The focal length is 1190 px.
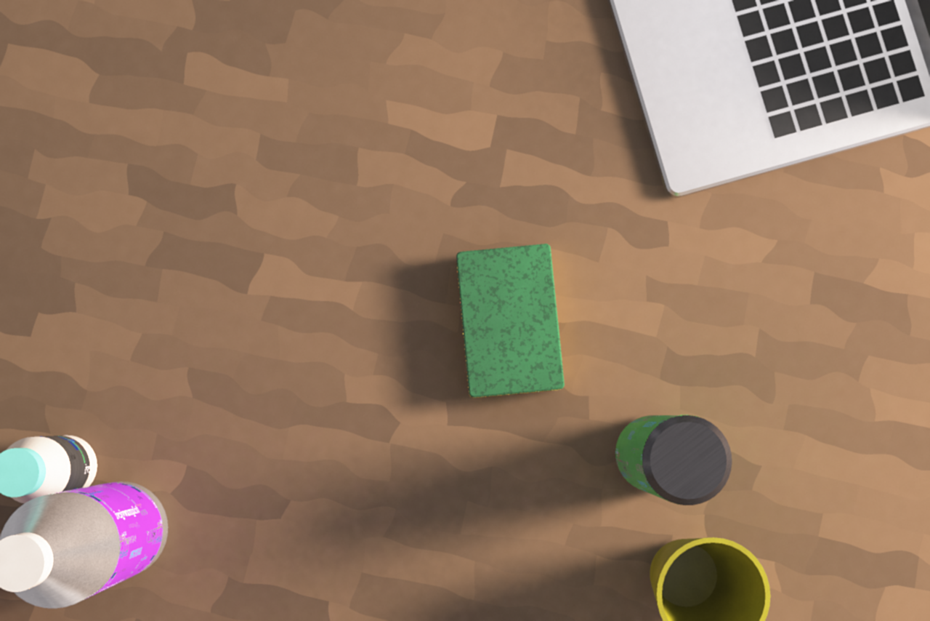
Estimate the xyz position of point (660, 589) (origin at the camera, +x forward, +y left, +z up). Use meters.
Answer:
(0.728, -0.120, -0.171)

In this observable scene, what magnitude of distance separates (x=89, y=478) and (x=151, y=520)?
6.3 cm

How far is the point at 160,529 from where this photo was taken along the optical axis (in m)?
0.806

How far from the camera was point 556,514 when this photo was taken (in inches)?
32.52

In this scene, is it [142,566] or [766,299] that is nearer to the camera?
[142,566]

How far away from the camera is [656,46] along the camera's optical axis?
84.3 centimetres

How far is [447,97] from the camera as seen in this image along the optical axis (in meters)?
0.852

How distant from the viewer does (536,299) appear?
0.811 m

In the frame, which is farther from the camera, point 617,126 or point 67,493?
point 617,126

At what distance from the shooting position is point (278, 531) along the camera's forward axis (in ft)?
2.707

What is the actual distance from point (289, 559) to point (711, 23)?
1.577ft

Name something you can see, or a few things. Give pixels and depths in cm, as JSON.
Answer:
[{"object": "sponge", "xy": [510, 321], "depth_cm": 81.0}, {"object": "can", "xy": [675, 457], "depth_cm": 69.6}]

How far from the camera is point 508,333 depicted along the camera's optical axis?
0.809m

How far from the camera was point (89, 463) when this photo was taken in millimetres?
813

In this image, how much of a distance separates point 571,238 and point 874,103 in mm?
234

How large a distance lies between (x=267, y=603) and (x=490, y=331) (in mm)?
244

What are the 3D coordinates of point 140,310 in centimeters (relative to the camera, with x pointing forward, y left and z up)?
(83.9, 22.9, 0.0)

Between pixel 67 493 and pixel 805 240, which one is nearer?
pixel 67 493
